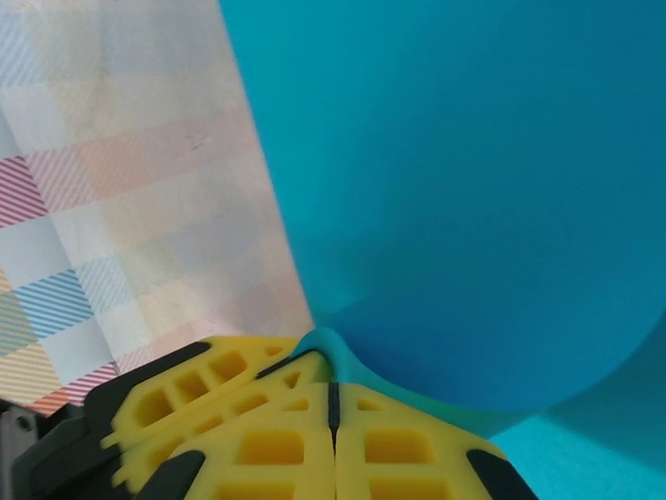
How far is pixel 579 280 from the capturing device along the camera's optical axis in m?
0.070

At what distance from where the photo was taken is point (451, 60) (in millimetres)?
71

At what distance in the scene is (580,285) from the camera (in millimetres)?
70

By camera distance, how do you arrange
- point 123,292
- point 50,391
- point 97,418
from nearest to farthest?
point 97,418 < point 123,292 < point 50,391

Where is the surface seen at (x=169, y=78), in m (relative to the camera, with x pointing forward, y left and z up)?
(0.149, 0.058, 0.063)

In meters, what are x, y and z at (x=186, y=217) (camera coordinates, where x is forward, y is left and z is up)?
(0.187, 0.065, 0.016)

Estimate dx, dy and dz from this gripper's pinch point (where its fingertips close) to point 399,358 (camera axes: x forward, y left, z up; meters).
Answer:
(0.022, -0.018, 0.005)

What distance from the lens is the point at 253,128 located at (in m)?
0.121

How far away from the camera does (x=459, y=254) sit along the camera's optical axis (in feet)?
0.283

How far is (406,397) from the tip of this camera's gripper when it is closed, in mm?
19

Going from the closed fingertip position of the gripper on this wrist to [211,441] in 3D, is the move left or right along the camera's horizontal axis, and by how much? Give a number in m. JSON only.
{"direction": "left", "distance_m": 0.021}

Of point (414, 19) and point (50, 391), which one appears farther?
point (50, 391)

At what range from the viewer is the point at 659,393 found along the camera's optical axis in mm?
66

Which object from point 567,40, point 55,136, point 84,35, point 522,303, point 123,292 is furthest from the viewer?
point 123,292

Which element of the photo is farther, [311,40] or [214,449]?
[311,40]

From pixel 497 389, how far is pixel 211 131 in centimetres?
11.7

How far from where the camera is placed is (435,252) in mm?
91

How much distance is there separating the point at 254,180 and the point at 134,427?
0.263ft

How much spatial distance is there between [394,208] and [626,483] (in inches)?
2.72

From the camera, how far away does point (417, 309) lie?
102mm

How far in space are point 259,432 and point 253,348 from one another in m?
0.063

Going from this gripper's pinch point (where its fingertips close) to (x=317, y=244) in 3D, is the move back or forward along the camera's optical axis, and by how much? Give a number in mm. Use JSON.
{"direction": "forward", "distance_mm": 29}

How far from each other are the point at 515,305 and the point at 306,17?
2.99 inches

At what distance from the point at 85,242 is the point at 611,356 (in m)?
0.460

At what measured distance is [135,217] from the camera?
0.248 meters

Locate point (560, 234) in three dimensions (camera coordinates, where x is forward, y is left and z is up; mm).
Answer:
(69, -40, 3)

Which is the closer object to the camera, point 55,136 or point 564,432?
point 564,432
